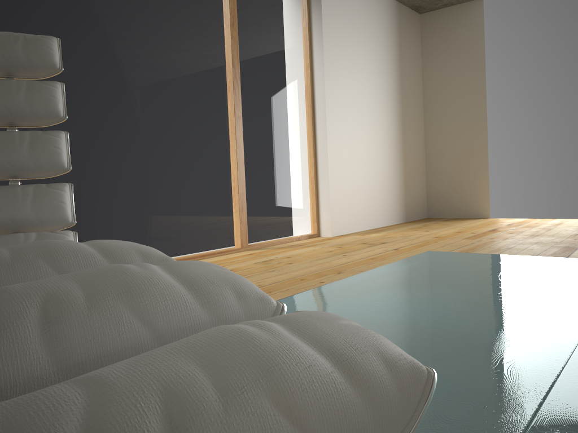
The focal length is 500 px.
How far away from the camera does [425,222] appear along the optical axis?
216 inches

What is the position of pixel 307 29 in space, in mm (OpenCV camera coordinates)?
(167, -1523, 4426)

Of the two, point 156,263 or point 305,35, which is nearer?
point 156,263

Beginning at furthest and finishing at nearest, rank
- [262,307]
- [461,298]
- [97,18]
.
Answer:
[97,18] > [461,298] > [262,307]

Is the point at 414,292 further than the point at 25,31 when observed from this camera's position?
No

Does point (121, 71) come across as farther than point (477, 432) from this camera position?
Yes

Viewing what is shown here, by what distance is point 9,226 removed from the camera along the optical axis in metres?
1.29

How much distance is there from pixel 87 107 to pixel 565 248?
3.02 m

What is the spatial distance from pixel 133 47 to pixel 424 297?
2241 mm

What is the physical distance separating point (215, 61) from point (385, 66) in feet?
7.72

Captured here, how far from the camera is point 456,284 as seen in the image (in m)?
2.26

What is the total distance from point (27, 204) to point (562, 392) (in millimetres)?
1356

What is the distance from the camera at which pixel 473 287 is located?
2.19 m

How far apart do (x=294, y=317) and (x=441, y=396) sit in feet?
2.94

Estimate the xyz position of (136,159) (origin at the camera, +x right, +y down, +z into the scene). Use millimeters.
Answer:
(-929, -257, 3044)

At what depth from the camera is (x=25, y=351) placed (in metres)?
0.32

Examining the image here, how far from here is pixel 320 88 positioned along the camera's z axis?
174 inches

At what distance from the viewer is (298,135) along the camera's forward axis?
14.2ft

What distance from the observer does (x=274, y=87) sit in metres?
4.08

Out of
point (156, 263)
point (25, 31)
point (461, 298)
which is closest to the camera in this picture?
point (156, 263)

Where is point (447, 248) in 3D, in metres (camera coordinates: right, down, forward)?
(1.08, 0.32, 3.39)

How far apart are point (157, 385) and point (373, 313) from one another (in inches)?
64.9

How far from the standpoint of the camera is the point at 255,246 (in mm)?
3841
